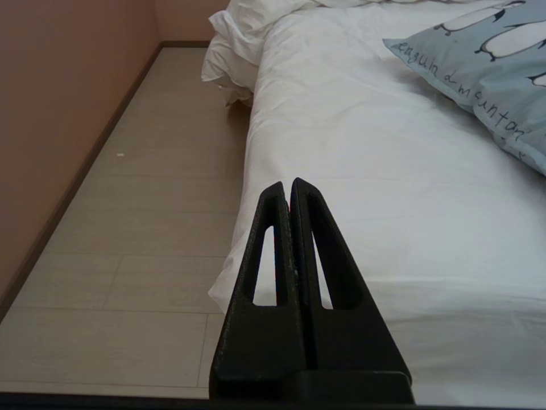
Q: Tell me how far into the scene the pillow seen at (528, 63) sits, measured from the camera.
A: 0.55m
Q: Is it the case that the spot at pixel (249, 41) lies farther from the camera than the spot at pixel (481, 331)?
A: yes
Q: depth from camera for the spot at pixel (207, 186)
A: 1.40m
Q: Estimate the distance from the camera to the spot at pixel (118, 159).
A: 1.52m
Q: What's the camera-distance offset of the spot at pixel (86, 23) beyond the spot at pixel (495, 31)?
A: 0.82m
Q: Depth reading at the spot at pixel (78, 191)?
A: 1.37m
